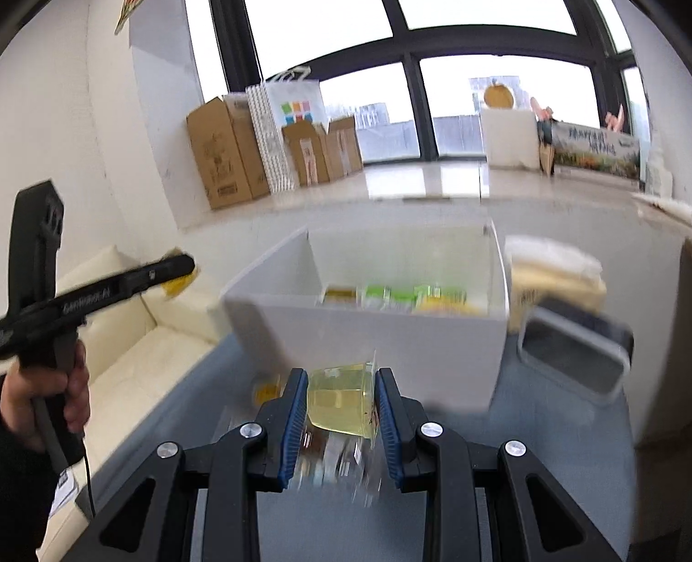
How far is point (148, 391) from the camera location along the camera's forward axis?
686 mm

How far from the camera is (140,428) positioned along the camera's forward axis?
269 millimetres

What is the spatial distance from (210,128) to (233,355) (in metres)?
0.78

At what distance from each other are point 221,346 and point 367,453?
0.30 metres

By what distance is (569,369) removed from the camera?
0.22 meters

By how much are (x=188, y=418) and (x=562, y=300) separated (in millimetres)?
466

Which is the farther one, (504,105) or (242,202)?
(242,202)

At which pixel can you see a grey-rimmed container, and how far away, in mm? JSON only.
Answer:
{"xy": [577, 354], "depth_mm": 212}

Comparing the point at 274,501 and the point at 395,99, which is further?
the point at 395,99

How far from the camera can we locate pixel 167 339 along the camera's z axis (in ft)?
3.13

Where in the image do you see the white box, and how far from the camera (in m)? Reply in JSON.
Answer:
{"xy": [389, 336], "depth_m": 0.219}

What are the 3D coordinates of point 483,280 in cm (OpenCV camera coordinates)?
(19.4, -0.4, 36.6)

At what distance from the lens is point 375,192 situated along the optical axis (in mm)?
555

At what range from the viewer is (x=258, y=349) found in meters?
0.31

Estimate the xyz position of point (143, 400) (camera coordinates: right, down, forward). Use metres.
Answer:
(-0.636, 0.360, 0.650)

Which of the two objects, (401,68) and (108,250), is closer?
(401,68)

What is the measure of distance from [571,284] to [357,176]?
2.243 feet

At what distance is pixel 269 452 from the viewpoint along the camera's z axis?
0.215 ft

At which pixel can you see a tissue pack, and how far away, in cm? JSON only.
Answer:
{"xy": [554, 272], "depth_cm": 25.6}

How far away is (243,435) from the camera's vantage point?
2.66 inches

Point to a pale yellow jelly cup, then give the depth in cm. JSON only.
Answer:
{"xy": [341, 398], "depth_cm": 11.1}
